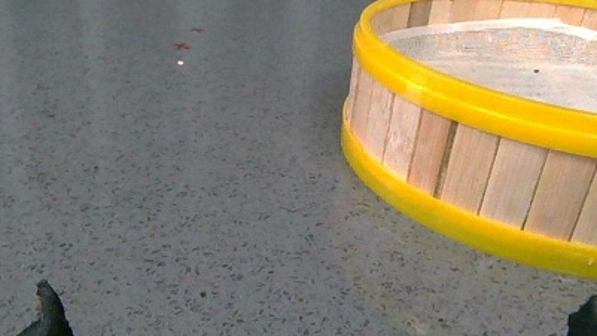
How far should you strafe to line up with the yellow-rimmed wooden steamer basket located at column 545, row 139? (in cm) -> 9.4cm right
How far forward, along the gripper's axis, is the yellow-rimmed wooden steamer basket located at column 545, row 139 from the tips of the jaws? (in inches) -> 4.8in
